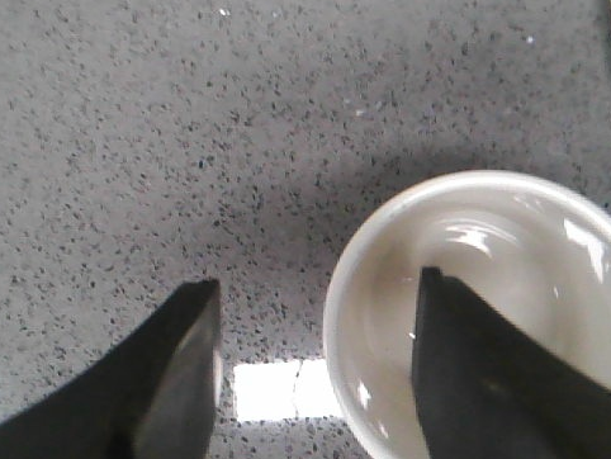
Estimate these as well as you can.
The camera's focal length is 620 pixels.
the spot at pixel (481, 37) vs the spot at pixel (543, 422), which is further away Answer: the spot at pixel (481, 37)
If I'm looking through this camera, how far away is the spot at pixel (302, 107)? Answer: 27.8 cm
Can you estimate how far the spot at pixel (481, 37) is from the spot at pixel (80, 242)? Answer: 20.4 cm
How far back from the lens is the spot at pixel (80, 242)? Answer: 29.1 cm
